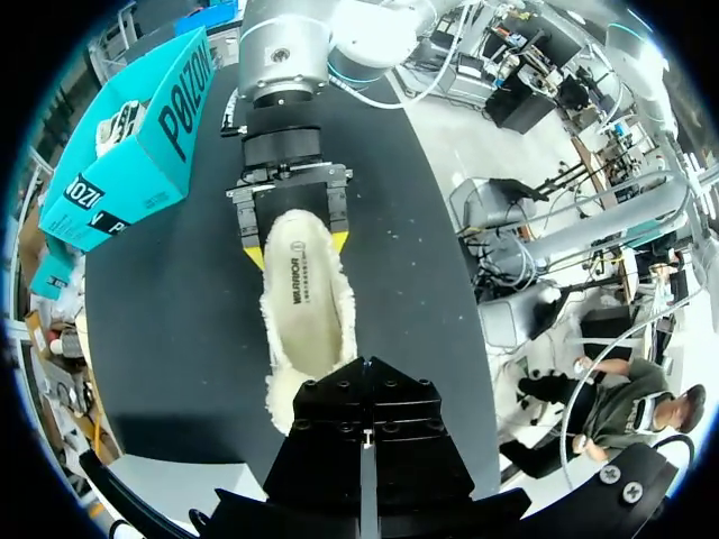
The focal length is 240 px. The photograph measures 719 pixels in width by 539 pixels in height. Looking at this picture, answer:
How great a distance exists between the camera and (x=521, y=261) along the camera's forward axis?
886 mm

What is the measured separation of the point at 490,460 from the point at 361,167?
56.5 cm

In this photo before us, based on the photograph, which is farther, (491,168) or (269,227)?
(491,168)

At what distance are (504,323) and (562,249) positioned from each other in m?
0.421

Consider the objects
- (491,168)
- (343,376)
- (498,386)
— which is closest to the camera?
(343,376)

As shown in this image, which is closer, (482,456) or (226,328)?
(226,328)

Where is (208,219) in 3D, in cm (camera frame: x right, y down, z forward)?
(-21.5, -7.7, 26.6)

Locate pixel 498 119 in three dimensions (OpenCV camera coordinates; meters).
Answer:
(1.167, -1.379, 1.518)

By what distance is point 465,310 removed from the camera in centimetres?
33.2

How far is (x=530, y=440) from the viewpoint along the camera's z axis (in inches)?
43.47

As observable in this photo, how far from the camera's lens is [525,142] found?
5.833 ft

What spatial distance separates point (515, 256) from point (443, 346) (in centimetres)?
82.7

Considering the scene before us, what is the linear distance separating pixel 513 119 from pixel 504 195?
126.8cm

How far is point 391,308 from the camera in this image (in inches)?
11.97

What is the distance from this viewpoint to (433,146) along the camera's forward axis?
4.418 ft

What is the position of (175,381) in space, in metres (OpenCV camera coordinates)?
(-0.251, 0.139, 0.214)

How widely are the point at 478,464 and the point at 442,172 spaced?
143.2cm

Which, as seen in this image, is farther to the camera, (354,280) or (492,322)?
(492,322)

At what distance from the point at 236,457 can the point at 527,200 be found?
4.864ft

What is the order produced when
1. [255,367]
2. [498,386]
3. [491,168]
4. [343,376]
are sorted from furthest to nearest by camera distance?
[491,168] → [498,386] → [255,367] → [343,376]

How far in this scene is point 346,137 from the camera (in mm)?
340

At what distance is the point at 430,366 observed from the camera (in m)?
0.302

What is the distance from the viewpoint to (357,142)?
34.3cm
